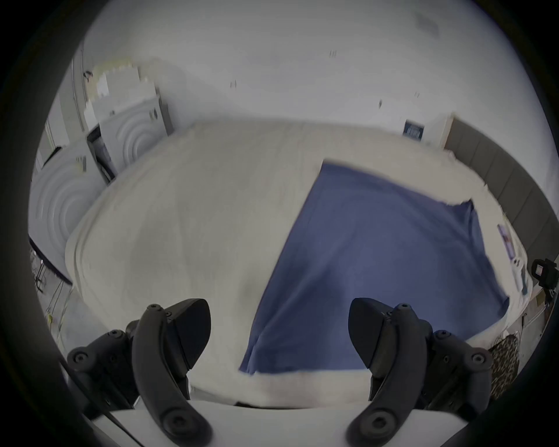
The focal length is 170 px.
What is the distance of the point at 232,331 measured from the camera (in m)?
0.184

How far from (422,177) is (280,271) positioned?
0.595m

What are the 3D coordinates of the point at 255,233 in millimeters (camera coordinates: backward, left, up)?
(-292, 43, -17)

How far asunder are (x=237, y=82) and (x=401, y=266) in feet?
4.152

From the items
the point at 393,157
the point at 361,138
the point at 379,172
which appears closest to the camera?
the point at 379,172

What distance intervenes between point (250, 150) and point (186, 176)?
235 mm

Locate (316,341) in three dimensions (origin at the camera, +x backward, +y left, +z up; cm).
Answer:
(-17.2, -4.6, -14.9)

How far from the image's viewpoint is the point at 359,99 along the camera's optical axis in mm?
775

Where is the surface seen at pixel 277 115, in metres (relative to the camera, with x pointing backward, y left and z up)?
(-0.958, 0.018, 0.729)

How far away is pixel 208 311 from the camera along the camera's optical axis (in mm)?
98

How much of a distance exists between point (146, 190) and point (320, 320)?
1.936 feet

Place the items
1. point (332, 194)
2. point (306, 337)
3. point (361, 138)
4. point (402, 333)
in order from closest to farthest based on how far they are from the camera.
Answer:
point (402, 333)
point (306, 337)
point (332, 194)
point (361, 138)

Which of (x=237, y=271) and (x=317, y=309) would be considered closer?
(x=317, y=309)

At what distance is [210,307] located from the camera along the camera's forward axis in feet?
0.673

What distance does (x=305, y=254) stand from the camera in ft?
0.849

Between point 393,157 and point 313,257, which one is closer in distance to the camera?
point 313,257

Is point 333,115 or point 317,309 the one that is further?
point 333,115

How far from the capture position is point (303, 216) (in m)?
0.311

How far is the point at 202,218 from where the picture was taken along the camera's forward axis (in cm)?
32.0

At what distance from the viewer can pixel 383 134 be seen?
72.9 cm

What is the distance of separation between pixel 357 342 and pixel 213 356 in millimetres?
186

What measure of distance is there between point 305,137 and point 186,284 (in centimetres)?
64.5

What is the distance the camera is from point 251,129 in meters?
0.718
